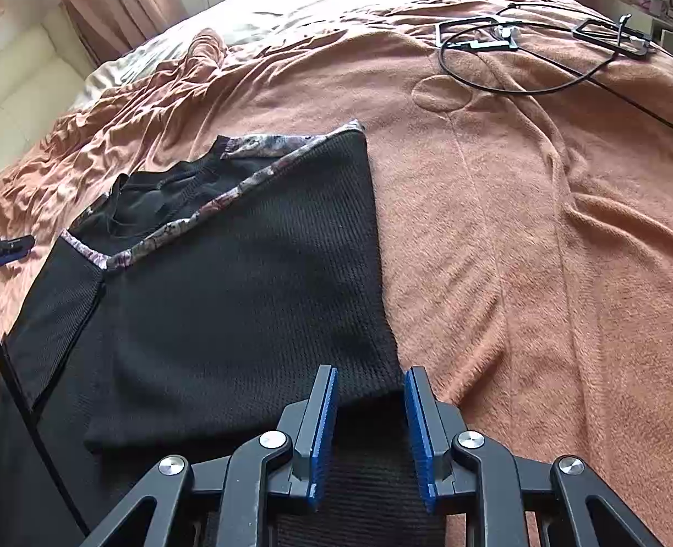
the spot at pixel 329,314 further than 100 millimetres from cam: yep
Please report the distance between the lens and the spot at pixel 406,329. approximately 178 millimetres
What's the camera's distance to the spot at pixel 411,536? approximately 126 millimetres
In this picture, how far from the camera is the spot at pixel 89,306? approximately 271 millimetres
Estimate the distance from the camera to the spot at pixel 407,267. approximately 199 millimetres
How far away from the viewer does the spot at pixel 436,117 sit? approximately 266 millimetres
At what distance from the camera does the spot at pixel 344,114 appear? approximately 304 millimetres
